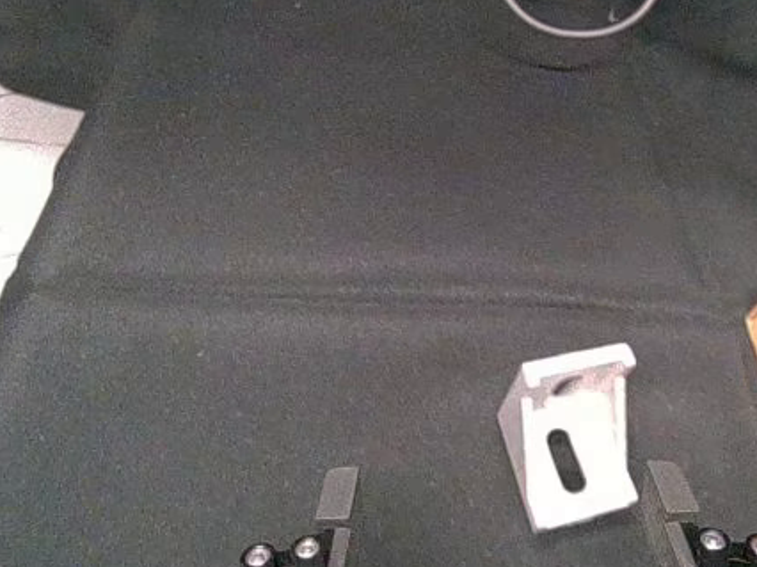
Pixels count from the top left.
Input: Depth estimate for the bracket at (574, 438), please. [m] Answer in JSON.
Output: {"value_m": 0.229}
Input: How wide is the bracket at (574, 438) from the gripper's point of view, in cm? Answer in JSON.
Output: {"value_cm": 3.9}
